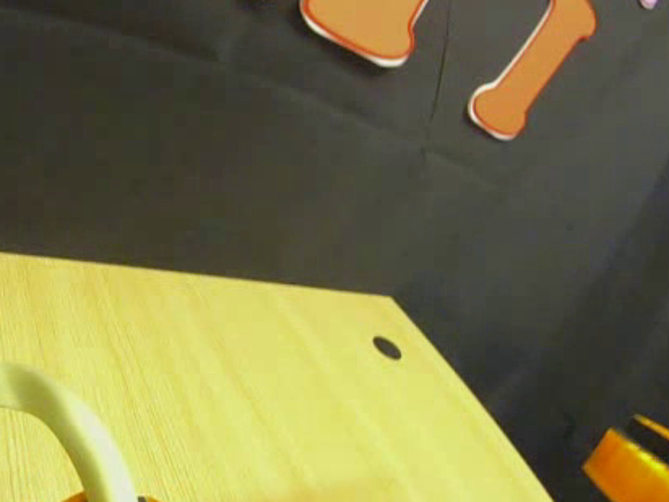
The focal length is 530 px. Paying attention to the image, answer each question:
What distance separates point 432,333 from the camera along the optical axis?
948mm

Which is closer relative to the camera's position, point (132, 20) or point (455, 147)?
point (132, 20)

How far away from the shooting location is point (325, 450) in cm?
47.6

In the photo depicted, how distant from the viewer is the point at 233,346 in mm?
545

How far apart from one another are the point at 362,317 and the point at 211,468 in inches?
16.58

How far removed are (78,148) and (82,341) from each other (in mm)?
213

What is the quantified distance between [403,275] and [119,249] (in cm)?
49.3

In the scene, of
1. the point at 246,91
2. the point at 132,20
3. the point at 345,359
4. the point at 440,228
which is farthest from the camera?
the point at 440,228

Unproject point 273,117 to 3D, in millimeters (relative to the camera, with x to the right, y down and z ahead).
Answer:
(-56, -159, 534)

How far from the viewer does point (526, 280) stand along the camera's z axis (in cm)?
87.8

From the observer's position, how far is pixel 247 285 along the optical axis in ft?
2.248

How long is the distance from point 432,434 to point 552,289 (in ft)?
1.427

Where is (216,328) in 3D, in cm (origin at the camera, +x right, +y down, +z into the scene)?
(-12.9, 9.8, 56.0)

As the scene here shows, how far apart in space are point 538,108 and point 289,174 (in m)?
0.419

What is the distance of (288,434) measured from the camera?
1.536 feet

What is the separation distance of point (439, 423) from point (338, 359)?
16.3cm

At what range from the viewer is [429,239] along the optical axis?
2.770 feet

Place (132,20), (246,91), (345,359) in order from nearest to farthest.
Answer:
1. (132,20)
2. (246,91)
3. (345,359)

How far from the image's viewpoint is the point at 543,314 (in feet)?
2.998

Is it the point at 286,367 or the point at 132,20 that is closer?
the point at 132,20

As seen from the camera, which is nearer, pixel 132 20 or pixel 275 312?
pixel 132 20

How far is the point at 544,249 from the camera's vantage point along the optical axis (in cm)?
84.6

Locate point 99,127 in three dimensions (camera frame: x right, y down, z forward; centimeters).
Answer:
(-21.0, -13.6, 43.7)
